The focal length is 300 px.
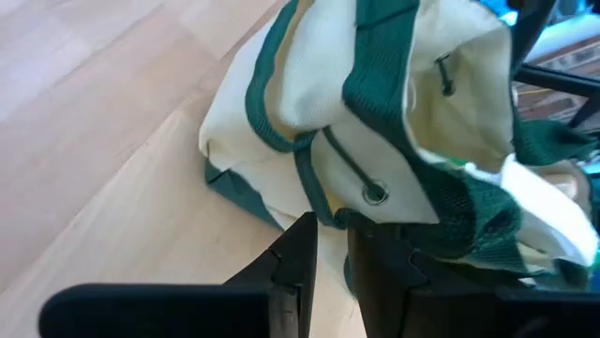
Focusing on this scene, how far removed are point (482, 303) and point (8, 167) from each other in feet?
0.59

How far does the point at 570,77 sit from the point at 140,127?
540mm

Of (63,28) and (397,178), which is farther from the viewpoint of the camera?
(63,28)

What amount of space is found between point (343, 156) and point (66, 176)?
13.2 centimetres

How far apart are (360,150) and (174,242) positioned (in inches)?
4.72

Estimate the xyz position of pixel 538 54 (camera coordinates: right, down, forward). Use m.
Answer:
(2.160, -1.072, 2.749)

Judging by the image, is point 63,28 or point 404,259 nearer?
point 404,259

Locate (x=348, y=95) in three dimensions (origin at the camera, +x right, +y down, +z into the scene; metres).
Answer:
(0.016, -0.026, 0.105)

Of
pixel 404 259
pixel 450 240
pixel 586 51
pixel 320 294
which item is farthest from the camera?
pixel 586 51

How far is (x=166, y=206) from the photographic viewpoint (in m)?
0.17

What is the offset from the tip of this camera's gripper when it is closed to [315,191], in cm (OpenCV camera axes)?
(-0.5, -1.1, 1.4)

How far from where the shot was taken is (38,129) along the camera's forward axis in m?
0.14

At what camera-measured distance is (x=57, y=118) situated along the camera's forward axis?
0.14 meters

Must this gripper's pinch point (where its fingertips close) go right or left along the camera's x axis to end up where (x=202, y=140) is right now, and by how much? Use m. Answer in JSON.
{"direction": "left", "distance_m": 0.064}

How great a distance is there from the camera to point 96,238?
0.482 ft

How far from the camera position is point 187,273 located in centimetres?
17.1

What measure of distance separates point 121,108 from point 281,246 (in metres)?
0.14

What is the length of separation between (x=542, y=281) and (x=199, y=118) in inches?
7.54

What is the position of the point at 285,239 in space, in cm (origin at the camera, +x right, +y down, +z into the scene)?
(-0.5, 1.8, 8.0)

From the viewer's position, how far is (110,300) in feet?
0.12

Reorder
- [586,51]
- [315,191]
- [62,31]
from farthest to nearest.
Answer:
[586,51], [62,31], [315,191]

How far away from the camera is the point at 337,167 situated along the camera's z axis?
0.381ft

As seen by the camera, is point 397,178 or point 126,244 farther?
point 126,244

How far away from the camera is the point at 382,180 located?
10.9cm

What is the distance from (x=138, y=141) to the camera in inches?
6.55

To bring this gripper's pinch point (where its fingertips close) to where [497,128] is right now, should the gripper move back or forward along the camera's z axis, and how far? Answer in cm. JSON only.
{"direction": "forward", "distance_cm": 3.6}

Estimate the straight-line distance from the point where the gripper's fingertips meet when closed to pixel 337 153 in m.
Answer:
0.03
